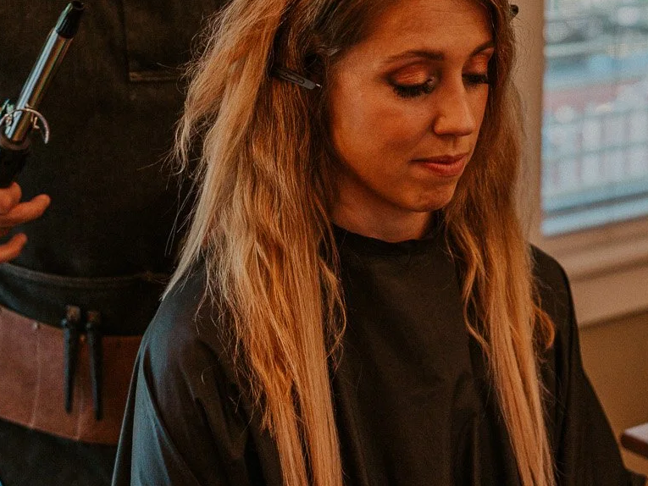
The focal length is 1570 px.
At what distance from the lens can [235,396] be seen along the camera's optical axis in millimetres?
1382

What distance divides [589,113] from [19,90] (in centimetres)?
124

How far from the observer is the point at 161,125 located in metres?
1.64

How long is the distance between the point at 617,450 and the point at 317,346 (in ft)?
1.19

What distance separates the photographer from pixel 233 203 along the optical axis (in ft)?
4.69

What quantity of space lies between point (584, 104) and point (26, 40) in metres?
1.24

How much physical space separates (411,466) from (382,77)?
36cm

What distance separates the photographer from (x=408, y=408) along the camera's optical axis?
1.46 meters

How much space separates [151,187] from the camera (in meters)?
1.65

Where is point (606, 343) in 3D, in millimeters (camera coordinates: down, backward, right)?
(172, -2695, 484)

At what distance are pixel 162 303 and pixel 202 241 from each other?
68 mm

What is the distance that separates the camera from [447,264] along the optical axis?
1.52 m

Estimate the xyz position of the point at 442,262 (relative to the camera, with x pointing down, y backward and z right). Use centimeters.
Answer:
(2, -152, 11)

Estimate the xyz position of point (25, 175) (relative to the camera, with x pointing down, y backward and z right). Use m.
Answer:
(-0.07, -1.64, -0.31)

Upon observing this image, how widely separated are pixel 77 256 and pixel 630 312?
1.30 meters

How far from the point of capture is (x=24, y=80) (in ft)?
5.30

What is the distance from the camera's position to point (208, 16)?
1.62m

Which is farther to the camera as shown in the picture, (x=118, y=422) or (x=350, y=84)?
(x=118, y=422)

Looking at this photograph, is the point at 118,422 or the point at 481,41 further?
the point at 118,422

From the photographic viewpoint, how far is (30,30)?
5.25ft
